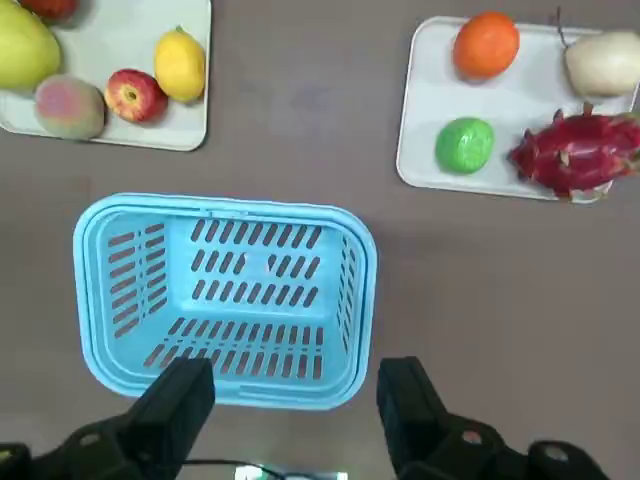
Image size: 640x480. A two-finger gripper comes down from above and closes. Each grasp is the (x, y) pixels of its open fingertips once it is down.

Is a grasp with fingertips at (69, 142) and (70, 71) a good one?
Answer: Yes

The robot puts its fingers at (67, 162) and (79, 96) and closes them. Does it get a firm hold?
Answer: No

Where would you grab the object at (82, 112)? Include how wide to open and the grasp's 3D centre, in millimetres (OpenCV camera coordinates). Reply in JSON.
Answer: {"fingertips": [[65, 141], [77, 73]], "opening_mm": 90, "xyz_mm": [-334, -180, 508]}

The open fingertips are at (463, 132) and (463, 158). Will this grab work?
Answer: No

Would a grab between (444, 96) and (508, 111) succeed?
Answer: No

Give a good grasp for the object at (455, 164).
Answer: [[463, 109], [464, 180]]

